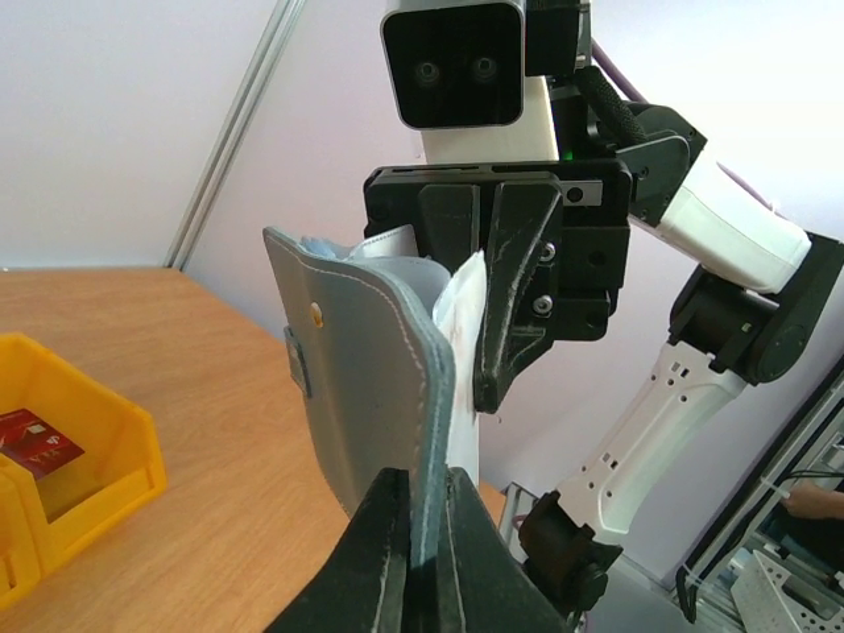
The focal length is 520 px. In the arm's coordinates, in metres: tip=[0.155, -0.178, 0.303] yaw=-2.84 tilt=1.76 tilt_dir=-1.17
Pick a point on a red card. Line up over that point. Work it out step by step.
Red card: at (33, 445)
Where the gripper would land: below the image
Gap right in the image ~ -0.206 m
Gap up in the image ~ 0.277 m
Image right, in the arm's axes = (cos(yaw), sin(yaw)) = (cos(-2.84), sin(-2.84)) = (-0.955, -0.297)
Image up, in the arm's axes = (-sin(yaw), cos(yaw)) = (0.297, -0.955)
Move = gap right * image right + gap up * image up = -0.206 * (-0.955, -0.297) + 0.277 * (0.297, -0.955) = (0.279, -0.203) m
Goal = tip + move = (0.155, -0.178) + (0.279, -0.203) = (0.434, -0.381) m
Length of the move = sqrt(0.279**2 + (-0.203)**2) = 0.345 m
Already lined up (within 0.02 m)? 0.345 >= 0.02, so no
